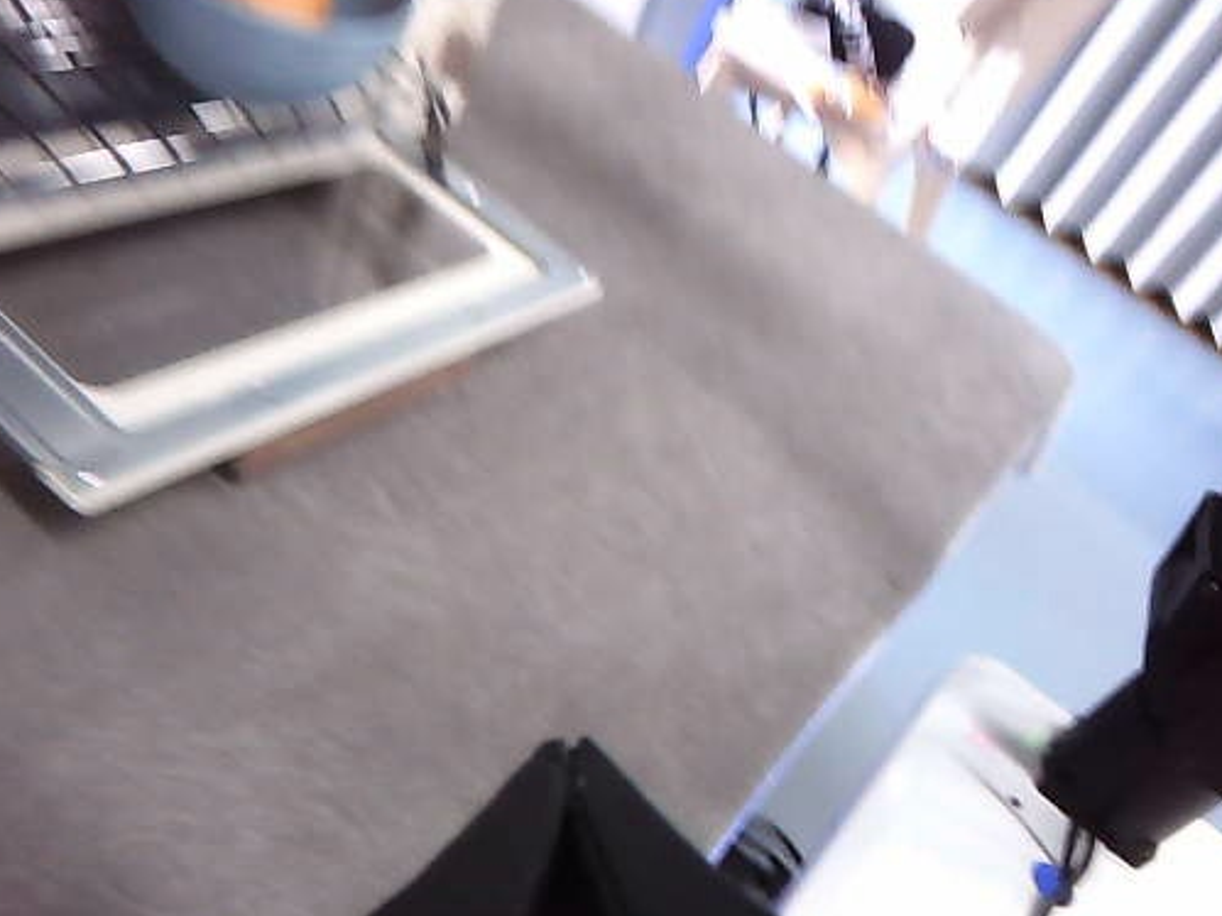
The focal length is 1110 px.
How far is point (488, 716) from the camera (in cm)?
40.7
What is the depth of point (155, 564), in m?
0.396
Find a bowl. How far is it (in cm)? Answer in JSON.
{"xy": [255, 50], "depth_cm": 49.2}
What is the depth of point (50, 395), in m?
0.374
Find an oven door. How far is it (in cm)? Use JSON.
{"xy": [255, 417], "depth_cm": 40.0}
